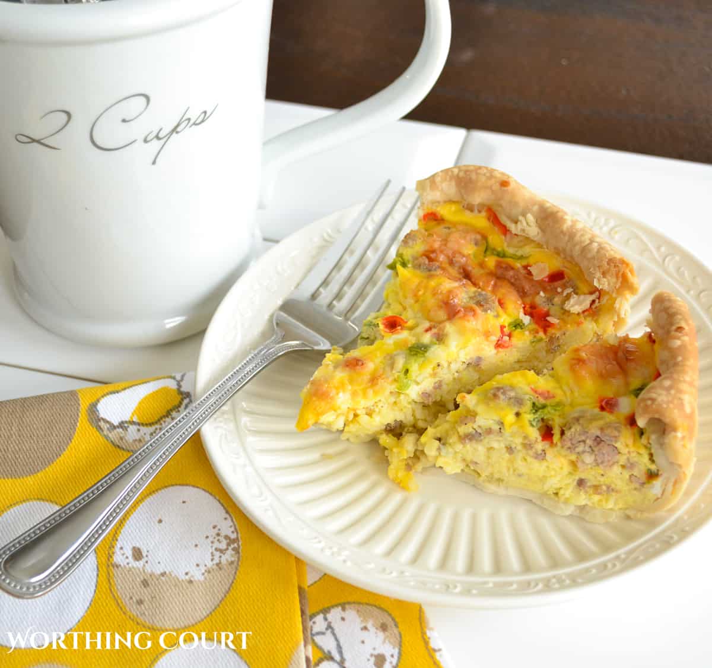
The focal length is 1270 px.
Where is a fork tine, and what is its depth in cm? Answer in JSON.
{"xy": [372, 265], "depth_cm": 38.5}
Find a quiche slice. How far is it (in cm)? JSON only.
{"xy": [470, 306], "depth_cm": 35.7}
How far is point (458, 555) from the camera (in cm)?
31.9
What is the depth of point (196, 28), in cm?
30.2
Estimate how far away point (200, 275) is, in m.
0.363
